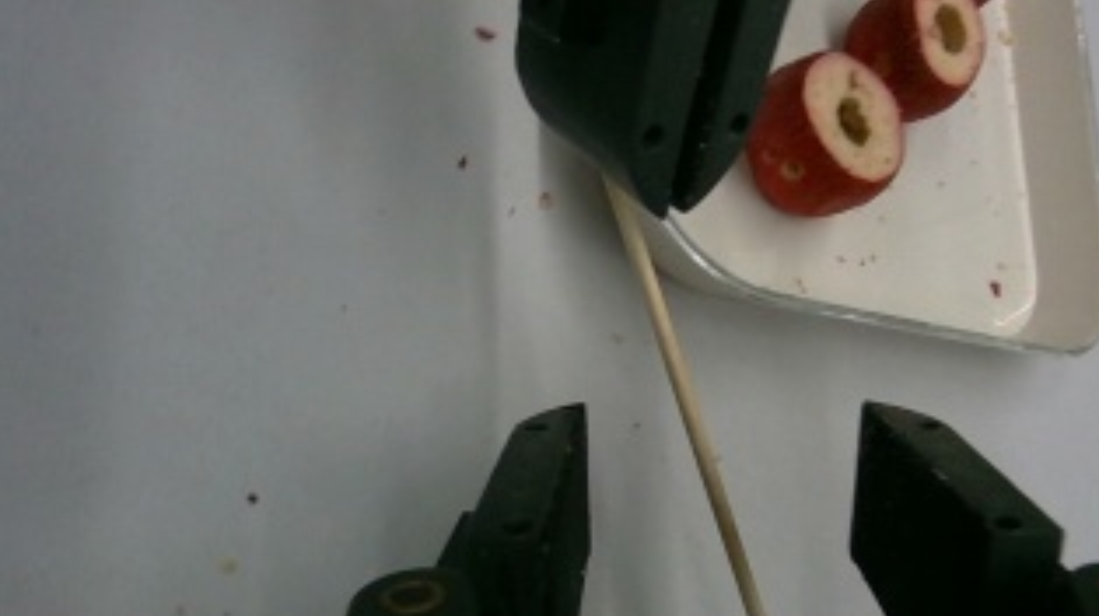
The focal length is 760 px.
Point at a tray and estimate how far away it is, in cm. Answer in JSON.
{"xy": [971, 260], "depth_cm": 19.2}
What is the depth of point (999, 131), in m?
0.209
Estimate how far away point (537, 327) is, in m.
0.127
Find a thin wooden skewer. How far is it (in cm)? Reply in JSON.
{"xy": [635, 243], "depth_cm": 12.5}
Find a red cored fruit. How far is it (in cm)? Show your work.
Position in the image: (824, 145)
Opposite edges: (824, 54), (824, 215)
Span in the image = 215 - 54 = 161 px
True span ≈ 2.9 cm
Distance from the camera = focal length × true span / span in the image = 760 × 2.9 / 161 = 13.7 cm
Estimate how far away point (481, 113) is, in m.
0.126
